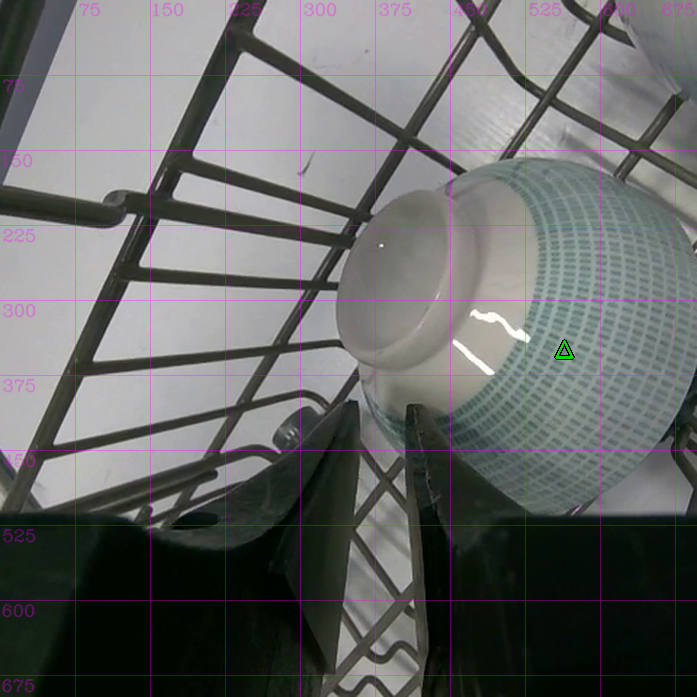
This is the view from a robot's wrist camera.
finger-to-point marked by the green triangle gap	0.050 m
